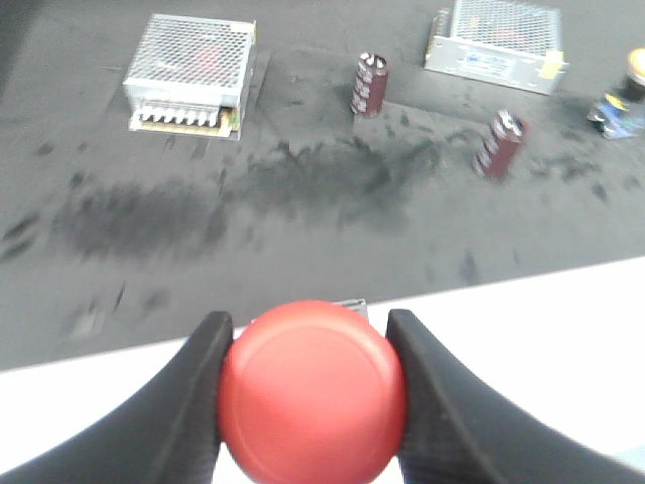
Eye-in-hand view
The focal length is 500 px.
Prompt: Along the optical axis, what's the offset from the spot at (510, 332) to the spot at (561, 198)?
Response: 0.093 metres

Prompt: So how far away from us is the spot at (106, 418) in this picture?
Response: 0.074 metres

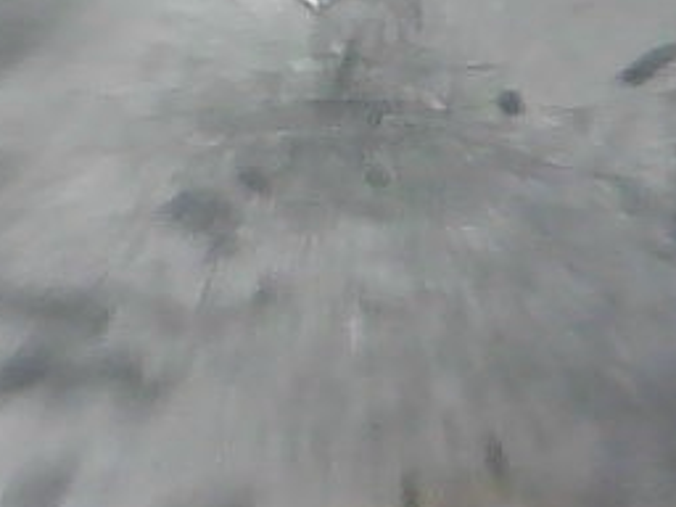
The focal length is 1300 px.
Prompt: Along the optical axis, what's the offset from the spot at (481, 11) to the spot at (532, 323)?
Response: -0.052 metres

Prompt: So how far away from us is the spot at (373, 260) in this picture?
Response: 0.314 metres

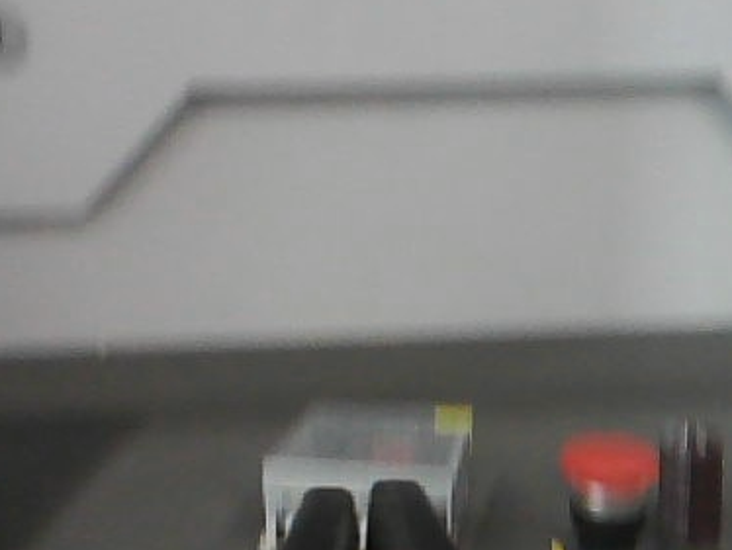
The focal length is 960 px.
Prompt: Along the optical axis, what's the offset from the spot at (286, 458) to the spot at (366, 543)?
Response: -0.395 metres

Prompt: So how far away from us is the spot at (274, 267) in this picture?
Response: 0.976 metres

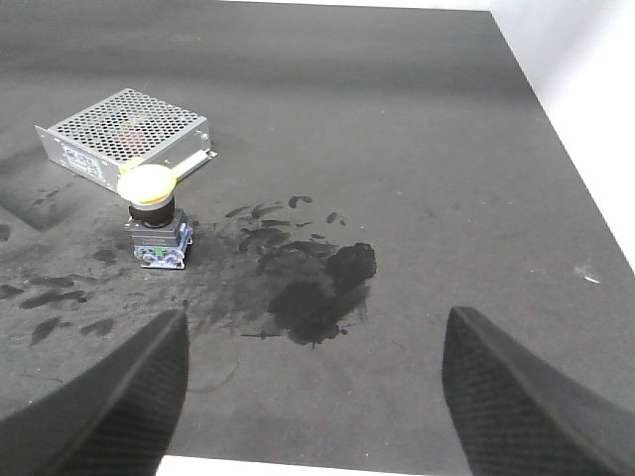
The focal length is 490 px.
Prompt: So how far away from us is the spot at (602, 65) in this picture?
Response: 0.451 metres

